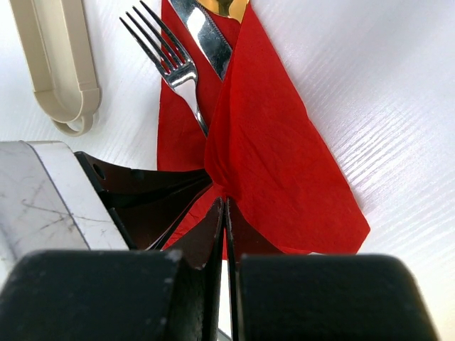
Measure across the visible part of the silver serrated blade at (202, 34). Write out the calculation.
Actual size: about 1.7 cm
Edge pixels: (194, 40), (215, 26)
Apparent size = sqrt((215 - 194)^2 + (40 - 26)^2) = 25 px
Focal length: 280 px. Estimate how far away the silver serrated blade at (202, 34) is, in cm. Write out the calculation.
Depth = focal length * actual size / apparent size = 280 * 1.7 / 25 = 19.0 cm
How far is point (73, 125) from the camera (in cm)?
23.3
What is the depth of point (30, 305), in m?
0.03
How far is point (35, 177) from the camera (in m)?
0.07
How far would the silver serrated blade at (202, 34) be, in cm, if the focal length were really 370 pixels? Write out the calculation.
Depth = focal length * actual size / apparent size = 370 * 1.7 / 25 = 25.2 cm
